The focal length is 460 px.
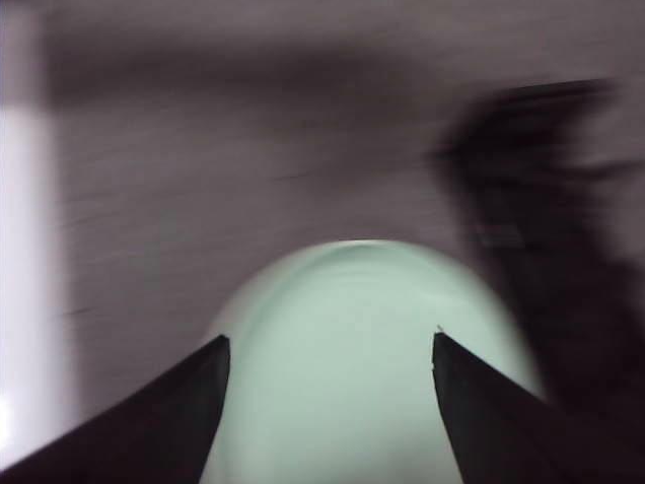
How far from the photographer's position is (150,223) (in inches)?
11.41

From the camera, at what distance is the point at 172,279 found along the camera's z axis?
28.1 cm

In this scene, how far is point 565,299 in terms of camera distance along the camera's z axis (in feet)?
1.093

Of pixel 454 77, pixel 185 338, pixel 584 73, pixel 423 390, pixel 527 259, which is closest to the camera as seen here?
pixel 185 338

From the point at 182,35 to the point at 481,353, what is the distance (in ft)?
1.041

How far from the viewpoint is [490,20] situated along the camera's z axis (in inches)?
17.58

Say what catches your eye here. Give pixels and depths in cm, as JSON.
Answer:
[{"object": "green plate", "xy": [364, 364], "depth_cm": 28.9}]

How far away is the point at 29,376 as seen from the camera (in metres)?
0.244

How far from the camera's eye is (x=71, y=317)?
25.9 centimetres

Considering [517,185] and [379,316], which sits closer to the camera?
[379,316]

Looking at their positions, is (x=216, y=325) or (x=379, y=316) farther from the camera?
(x=379, y=316)

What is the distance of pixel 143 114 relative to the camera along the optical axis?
0.316m

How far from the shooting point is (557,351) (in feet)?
1.068

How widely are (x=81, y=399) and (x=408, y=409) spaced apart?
187 millimetres

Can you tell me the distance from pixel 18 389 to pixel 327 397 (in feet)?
0.540

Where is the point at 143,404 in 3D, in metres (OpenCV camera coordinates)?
(-0.034, 0.031, 0.087)

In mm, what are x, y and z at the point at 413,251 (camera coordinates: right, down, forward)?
(61, 6, 304)

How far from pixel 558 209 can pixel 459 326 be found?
0.130 m
